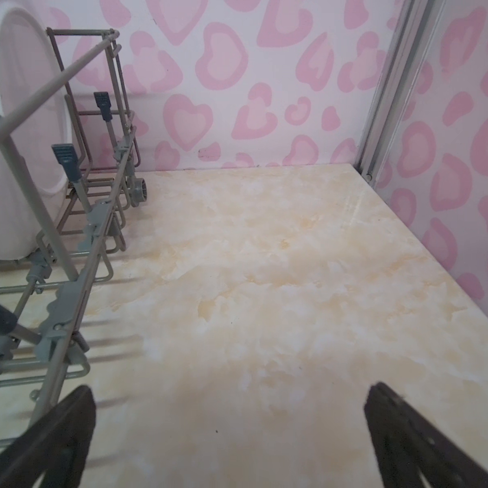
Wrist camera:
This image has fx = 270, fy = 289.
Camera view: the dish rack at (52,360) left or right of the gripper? Left
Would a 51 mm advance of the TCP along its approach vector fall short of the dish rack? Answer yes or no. No
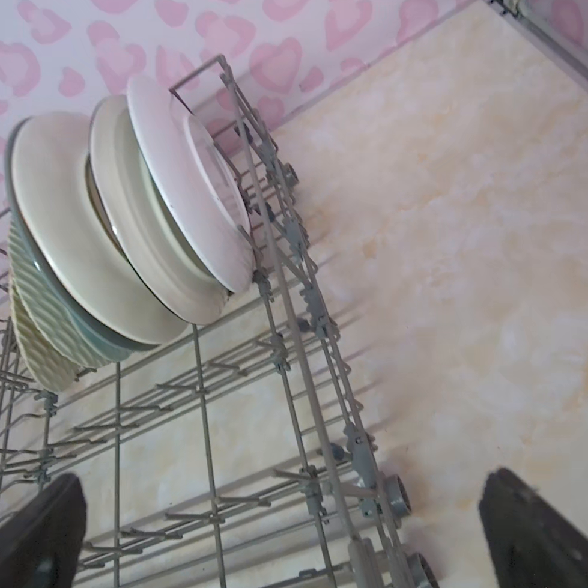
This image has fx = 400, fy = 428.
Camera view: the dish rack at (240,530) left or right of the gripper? Left
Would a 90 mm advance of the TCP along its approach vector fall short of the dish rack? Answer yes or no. Yes
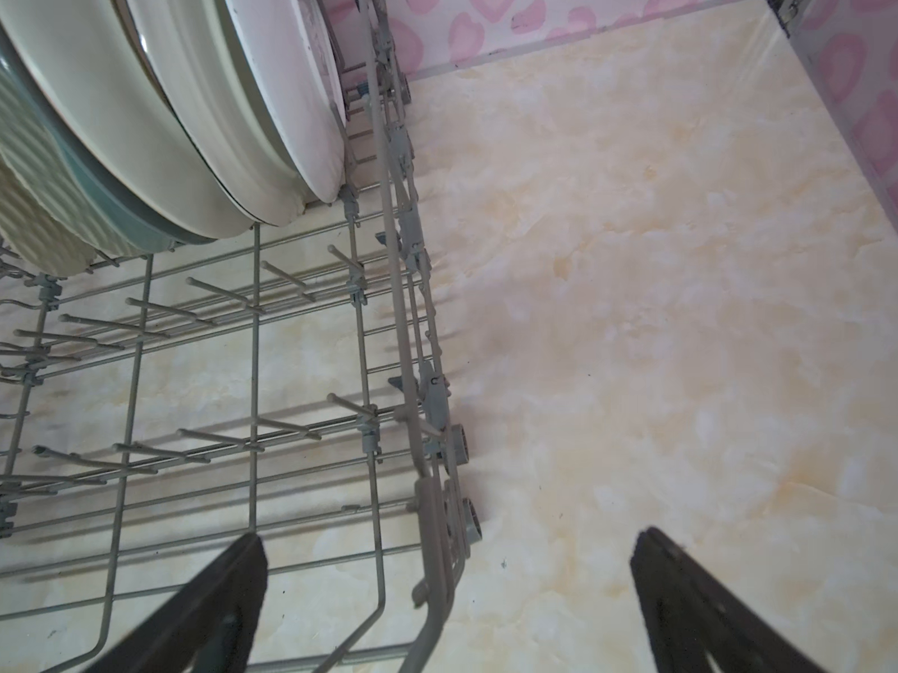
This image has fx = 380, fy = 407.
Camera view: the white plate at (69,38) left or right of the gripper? Left
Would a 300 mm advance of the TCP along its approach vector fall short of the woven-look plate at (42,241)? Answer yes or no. No
